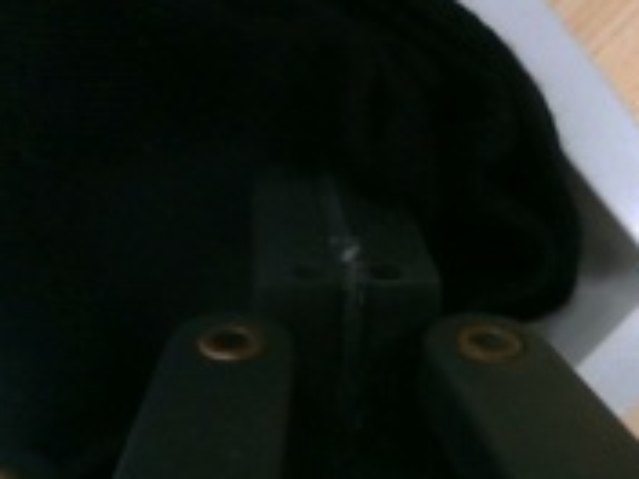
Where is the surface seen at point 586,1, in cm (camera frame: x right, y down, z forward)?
(6.0, -5.4, 17.9)

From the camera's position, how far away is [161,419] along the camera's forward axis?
60 millimetres

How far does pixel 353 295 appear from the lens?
76 millimetres

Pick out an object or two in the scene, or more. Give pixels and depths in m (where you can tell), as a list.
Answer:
- black knitted cloth [197,96]
- pale blue divided tray [633,183]: 0.098 m

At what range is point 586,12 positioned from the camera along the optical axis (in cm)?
18.0

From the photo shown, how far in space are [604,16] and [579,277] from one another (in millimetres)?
109

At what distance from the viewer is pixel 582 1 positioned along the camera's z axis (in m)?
0.179

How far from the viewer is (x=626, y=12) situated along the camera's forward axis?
18.2cm

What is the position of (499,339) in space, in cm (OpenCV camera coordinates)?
(1.6, 0.9, 7.3)

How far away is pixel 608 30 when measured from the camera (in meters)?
0.182

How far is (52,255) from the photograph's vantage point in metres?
0.091

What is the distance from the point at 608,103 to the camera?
95mm
